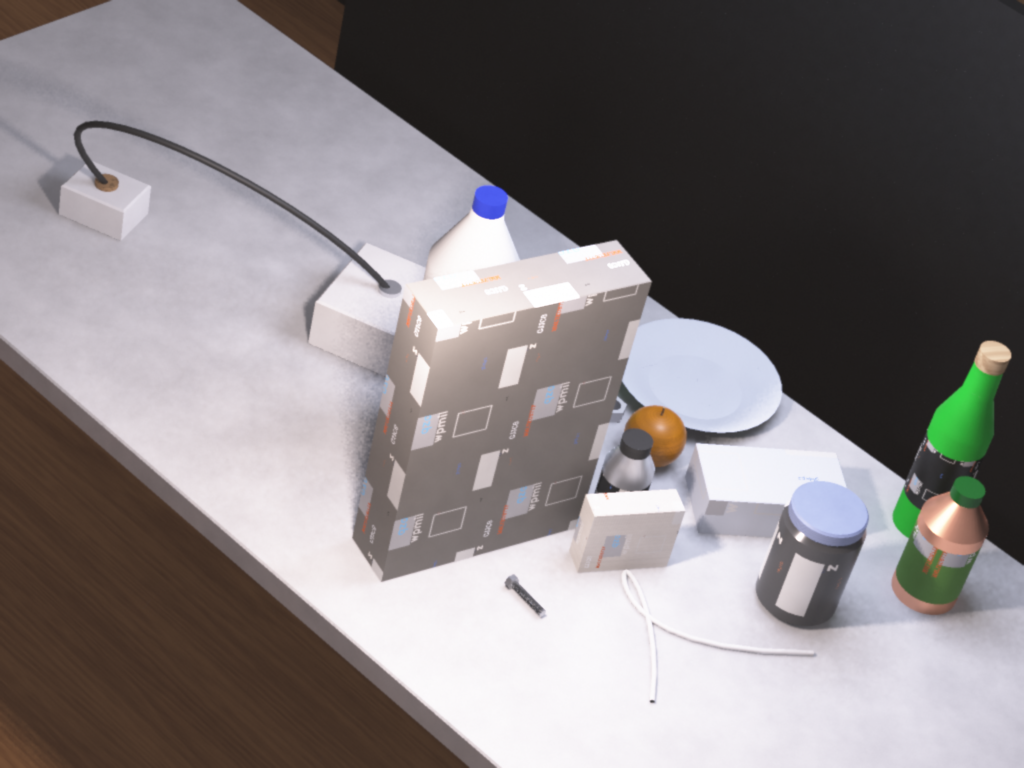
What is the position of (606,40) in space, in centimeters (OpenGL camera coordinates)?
(11.6, 42.1, -283.0)

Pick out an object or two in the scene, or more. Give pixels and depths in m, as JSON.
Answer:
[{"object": "bolt", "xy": [524, 594], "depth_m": 2.134}]

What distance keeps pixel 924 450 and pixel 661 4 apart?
748mm

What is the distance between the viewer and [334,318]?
7.602 feet

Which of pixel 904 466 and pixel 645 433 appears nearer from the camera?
pixel 645 433

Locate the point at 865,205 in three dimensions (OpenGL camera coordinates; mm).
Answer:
(406, 205, -2657)

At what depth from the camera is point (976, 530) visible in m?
2.17

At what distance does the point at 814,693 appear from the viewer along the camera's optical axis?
6.966ft

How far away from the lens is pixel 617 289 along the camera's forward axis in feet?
6.59

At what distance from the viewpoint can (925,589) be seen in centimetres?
221.1

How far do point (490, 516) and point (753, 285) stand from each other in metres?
0.79

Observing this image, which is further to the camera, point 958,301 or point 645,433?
point 958,301

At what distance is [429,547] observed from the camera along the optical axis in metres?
2.12

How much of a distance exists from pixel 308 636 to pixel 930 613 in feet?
3.01

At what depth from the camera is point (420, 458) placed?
2.03 meters

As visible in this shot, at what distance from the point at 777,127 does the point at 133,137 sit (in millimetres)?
744

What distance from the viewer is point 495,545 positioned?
7.139ft

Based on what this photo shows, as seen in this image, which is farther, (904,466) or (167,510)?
(167,510)
